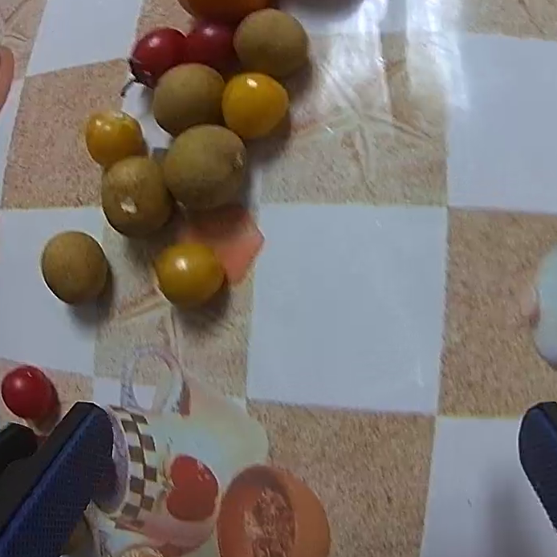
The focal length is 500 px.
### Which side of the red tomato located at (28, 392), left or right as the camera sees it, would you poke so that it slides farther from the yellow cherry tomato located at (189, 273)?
right

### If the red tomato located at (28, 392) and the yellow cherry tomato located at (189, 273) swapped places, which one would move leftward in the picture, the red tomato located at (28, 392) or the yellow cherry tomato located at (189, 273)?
the yellow cherry tomato

